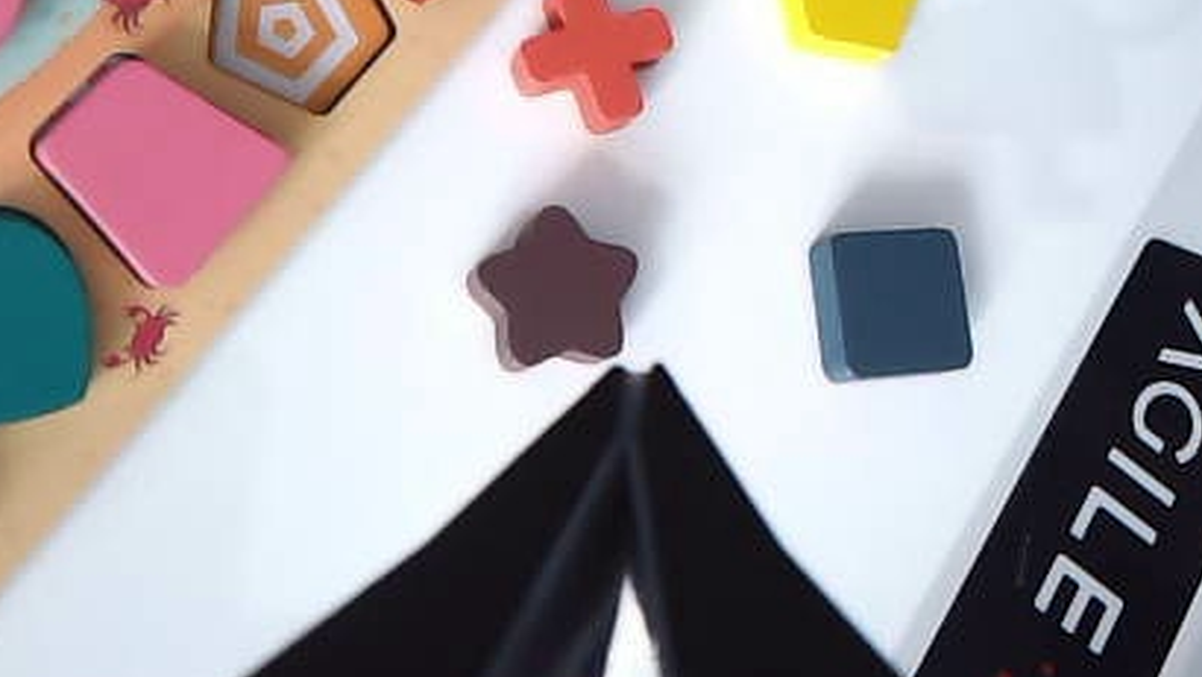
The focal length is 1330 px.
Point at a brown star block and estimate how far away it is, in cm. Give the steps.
Position in the image: (549, 288)
Opposite edges: (500, 350), (620, 247)
Span in the image = √((620 − 500)² + (350 − 247)²) = 158 px
True span ≈ 3.7 cm
Distance = focal length × true span / span in the image = 1330 × 3.7 / 158 = 31.1 cm
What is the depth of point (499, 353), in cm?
29.2
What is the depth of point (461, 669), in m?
0.069
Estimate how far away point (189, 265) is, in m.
0.264
